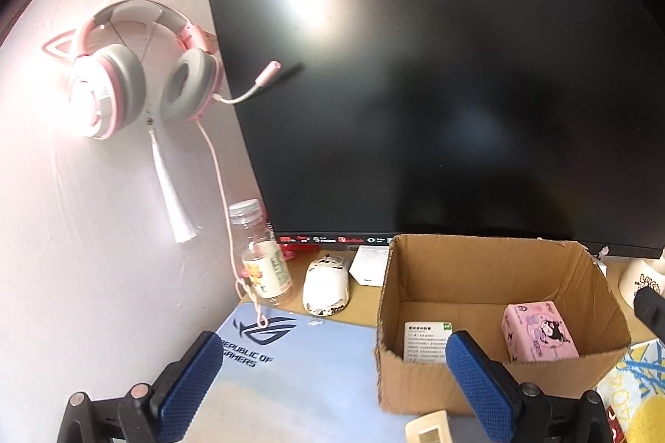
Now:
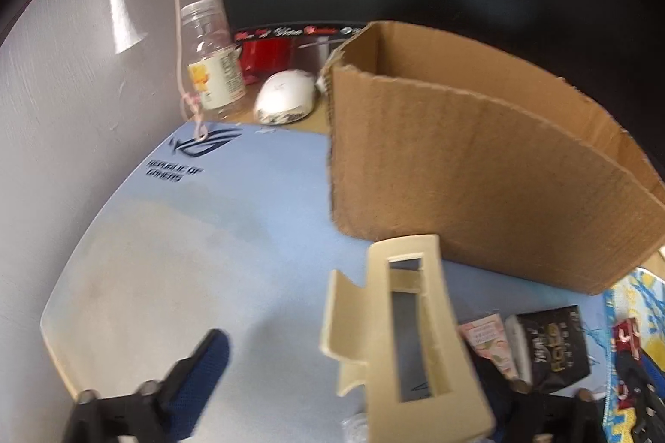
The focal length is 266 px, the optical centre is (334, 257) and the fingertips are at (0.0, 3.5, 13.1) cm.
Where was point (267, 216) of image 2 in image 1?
[332, 402]
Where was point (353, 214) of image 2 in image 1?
[393, 405]
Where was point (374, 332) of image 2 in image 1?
out of view
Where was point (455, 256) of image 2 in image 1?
[457, 415]
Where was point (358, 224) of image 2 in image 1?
[396, 408]
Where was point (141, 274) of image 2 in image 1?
[240, 440]
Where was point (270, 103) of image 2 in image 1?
[316, 300]
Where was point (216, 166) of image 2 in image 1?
[284, 356]
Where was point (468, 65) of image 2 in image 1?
[466, 256]
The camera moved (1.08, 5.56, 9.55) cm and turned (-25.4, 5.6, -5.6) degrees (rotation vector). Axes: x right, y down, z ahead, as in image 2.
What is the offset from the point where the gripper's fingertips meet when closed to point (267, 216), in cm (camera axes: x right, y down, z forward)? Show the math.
Match in image 1: (332, 402)
Lens distortion: too large to triangulate
Depth ≈ 17.6 cm
Right of the camera ≈ -4.6 cm
Down from the camera ≈ -2.8 cm
Offset = (right, down, depth) - fingertips = (-4.6, -2.8, 17.6) - (0.0, 3.5, 13.1) = (-4.6, -6.3, 4.5) cm
Would closing now pinch that exact spot? no
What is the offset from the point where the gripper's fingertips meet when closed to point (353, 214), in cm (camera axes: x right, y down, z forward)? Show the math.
Match in image 1: (393, 405)
Lens distortion: too large to triangulate
Depth ≈ 14.1 cm
Right of the camera = (x - centre x) * depth / focal length = (353 - 334) * 14.1 / 266 = 1.0 cm
Down from the camera = (y - centre y) * depth / focal length = (214 - 257) * 14.1 / 266 = -2.3 cm
Offset = (right, down, depth) - fingertips = (1.0, -2.3, 14.1) - (0.0, 3.5, 13.1) = (1.0, -5.8, 1.0) cm
Would closing now pinch that exact spot? no
